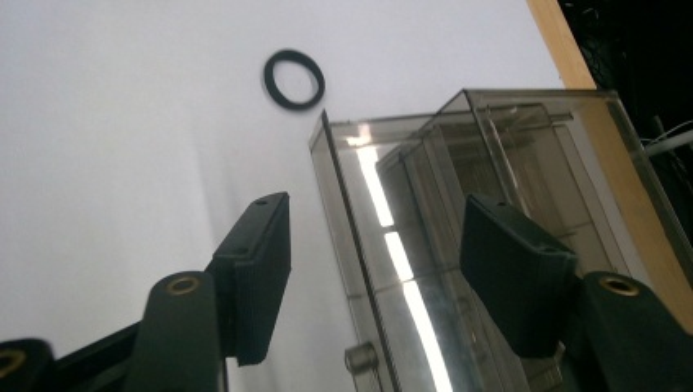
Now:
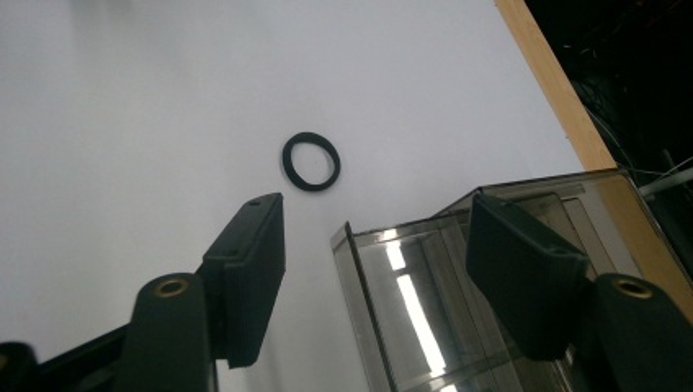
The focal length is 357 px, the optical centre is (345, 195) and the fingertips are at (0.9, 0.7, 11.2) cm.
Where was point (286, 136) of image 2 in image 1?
[268, 53]
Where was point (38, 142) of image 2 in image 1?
out of view
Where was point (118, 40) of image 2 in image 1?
out of view
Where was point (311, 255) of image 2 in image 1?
[292, 174]
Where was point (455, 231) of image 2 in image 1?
[439, 146]
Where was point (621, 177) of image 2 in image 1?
[605, 99]
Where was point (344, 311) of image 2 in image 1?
[323, 226]
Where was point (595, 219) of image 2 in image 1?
[580, 145]
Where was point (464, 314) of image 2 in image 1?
[442, 222]
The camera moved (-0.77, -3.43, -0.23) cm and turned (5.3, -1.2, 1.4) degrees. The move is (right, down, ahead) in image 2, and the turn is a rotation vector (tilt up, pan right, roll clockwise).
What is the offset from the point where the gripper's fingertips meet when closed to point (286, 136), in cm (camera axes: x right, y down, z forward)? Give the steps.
Match in image 1: (268, 53)
Lens distortion: small
With the camera's turn undone = (268, 53) rotated by (-5.3, 1.2, -1.4) degrees = (275, 92)
Parallax in y = 92 - 136 = -44 px
Pixels from centre = 92 - 195 = -103 px
Depth = (focal length × move down - pixels from centre × move ahead) / parallax = (357 × (-3.43) - (-103) × (-0.23)) / (-44) = (-1224.51 - 23.69) / (-44) = -1248.2 / (-44) = 28.4 cm
Right of the camera = (x - centre x) × depth / focal length = (286 - 345) × 28.4 / 357 = -4.7 cm
Down from the camera = (y - centre y) × depth / focal length = (136 - 195) × 28.4 / 357 = -4.7 cm
From the fingertips = (right, down, depth) - fingertips = (-4.7, -4.7, 28.4) - (0.9, 0.7, 11.2) = (-5.6, -5.4, 17.2) cm
Between the fingers? no
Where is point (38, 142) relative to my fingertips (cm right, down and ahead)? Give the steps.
Match in image 1: out of view, so can't triangulate
Depth by eye ≈ 21.5 cm
Right of the camera ≈ -18.7 cm
Down from the camera ≈ -3.2 cm
From the fingertips = (right, down, depth) - fingertips = (-18.7, -3.2, 21.5) - (0.9, 0.7, 11.2) = (-19.6, -3.9, 10.3) cm
Between the fingers? no
